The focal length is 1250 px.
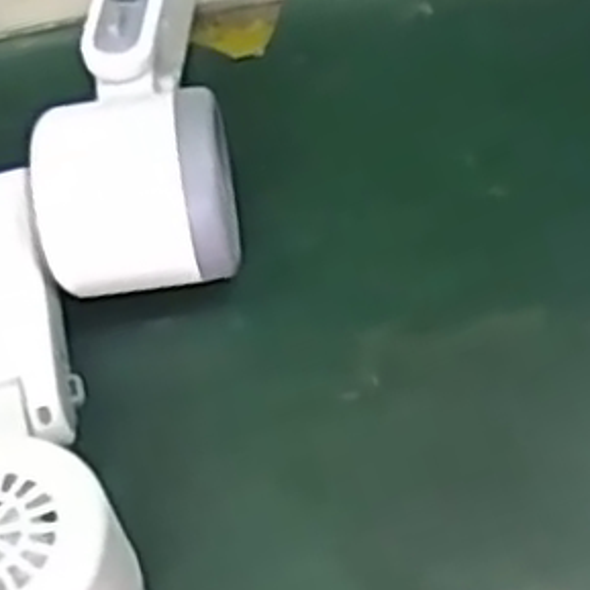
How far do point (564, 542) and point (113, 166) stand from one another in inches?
6.71

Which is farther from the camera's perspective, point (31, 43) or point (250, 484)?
point (31, 43)

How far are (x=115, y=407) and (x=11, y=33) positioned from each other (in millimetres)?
170

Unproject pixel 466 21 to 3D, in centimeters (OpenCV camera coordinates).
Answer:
(6.2, -9.8, 44.2)

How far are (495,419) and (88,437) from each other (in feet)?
0.386

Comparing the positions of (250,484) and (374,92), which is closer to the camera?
(250,484)

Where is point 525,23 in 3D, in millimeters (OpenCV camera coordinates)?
(83, -97, 439)

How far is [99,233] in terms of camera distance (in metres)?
0.377

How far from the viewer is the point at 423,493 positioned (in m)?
0.356

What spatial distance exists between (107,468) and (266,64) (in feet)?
0.527

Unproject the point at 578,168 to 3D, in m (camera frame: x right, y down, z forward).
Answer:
(0.095, -0.042, 0.410)

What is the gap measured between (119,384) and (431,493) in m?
0.095

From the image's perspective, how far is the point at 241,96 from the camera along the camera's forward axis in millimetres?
431

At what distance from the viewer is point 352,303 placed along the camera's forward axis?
38.6cm

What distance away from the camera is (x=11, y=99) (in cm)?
44.6

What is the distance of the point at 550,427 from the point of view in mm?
366

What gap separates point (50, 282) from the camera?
0.370m

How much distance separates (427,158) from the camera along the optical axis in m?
0.415

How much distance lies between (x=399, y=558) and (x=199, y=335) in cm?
8.9

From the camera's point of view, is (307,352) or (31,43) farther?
(31,43)

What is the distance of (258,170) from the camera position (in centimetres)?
41.3
